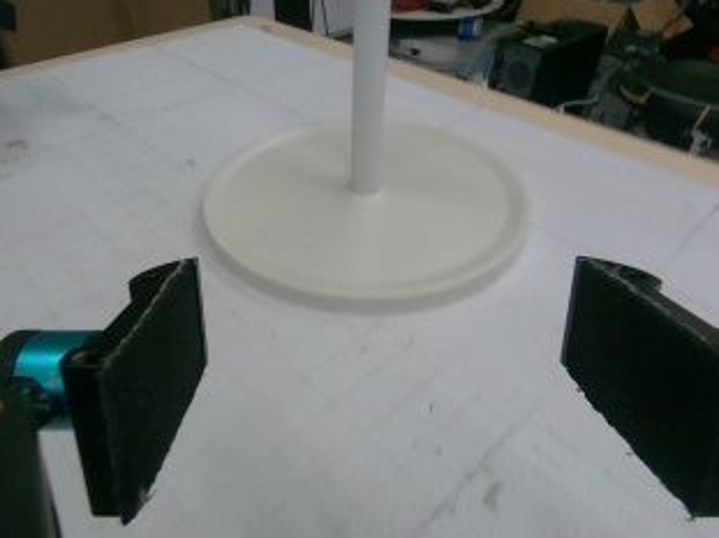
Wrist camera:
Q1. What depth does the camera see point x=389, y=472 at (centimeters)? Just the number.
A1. 19.3

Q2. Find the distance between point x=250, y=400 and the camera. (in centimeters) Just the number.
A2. 21.5

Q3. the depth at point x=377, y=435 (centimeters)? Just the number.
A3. 20.5

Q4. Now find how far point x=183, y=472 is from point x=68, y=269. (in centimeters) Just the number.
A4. 15.6

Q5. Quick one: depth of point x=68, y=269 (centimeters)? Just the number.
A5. 28.0

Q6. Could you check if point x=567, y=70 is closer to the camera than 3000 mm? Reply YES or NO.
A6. YES

